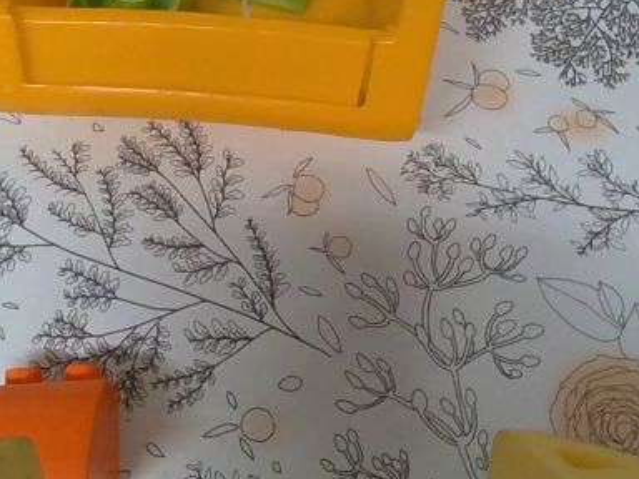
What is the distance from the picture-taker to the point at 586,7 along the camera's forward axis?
0.735 ft

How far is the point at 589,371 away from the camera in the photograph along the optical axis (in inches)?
7.28

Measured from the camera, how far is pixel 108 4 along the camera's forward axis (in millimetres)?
194

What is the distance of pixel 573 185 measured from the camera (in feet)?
0.665

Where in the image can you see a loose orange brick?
[40,433]

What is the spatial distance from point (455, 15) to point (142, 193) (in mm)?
119

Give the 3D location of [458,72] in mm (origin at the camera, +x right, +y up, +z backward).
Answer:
(44, 54, -212)

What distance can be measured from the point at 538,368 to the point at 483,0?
0.122m

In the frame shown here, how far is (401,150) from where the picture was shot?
0.202m

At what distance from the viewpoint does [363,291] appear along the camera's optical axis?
0.187 meters

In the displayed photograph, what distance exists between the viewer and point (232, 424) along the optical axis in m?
0.173

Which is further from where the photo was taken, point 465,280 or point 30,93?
point 465,280

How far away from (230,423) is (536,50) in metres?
0.152

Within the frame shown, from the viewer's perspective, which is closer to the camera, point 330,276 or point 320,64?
point 320,64

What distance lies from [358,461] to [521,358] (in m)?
0.053

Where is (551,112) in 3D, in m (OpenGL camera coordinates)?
(0.073, 0.040, -0.210)

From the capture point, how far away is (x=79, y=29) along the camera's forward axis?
6.14 inches

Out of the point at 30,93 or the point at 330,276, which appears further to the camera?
the point at 330,276
